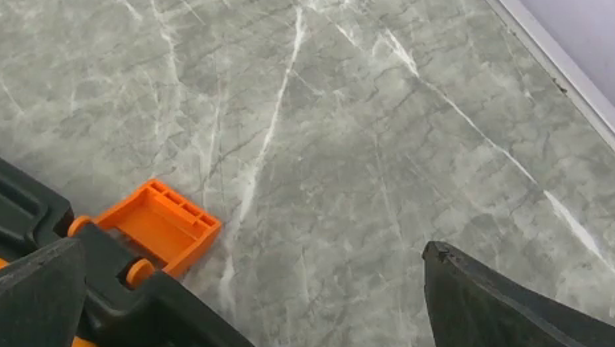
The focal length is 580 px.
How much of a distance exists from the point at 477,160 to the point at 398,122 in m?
0.039

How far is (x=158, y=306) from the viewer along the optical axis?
179mm

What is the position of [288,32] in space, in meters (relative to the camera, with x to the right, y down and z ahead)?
(-0.010, -0.071, 0.290)

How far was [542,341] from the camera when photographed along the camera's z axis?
85 mm

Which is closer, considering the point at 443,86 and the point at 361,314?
the point at 361,314

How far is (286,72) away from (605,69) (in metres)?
0.166

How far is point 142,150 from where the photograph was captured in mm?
249

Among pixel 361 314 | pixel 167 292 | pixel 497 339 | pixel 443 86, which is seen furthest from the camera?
pixel 443 86

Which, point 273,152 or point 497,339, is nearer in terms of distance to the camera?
point 497,339

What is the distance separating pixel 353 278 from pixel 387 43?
126mm

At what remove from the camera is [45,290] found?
0.395 ft

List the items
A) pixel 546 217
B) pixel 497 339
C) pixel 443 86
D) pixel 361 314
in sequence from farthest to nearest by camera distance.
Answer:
pixel 443 86 → pixel 546 217 → pixel 361 314 → pixel 497 339

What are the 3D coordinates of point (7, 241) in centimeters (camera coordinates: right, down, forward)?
(-10.6, 2.4, 19.5)

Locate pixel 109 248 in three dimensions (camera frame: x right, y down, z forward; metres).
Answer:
(-0.067, 0.025, 0.189)

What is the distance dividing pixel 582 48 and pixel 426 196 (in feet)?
0.457

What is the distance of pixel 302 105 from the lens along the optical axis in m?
0.266

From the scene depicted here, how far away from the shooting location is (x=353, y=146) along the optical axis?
0.256m

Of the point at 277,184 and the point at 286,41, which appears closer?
the point at 277,184

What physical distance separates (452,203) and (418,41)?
9.1cm

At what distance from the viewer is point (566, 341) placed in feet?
0.278

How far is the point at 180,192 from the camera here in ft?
0.784

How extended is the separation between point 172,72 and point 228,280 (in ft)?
0.356

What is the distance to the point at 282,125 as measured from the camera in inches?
10.24
